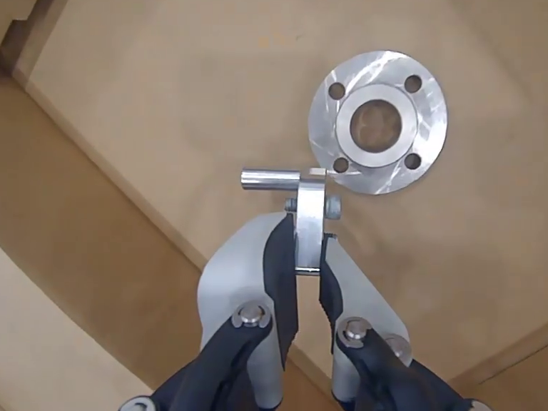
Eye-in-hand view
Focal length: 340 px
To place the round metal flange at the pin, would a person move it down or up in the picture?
Down
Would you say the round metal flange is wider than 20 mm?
Yes
